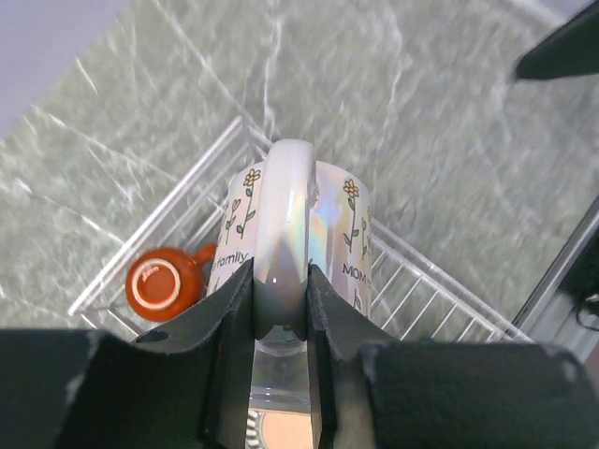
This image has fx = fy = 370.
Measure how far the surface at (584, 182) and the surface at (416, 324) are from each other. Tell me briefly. About 0.309 m.
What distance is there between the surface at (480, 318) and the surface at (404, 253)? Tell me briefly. 0.128 m or so.
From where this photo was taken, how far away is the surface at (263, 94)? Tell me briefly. Depth: 0.518 m.
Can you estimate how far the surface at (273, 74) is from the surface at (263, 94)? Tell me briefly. approx 0.034 m
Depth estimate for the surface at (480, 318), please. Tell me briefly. Looks like 0.476 m.
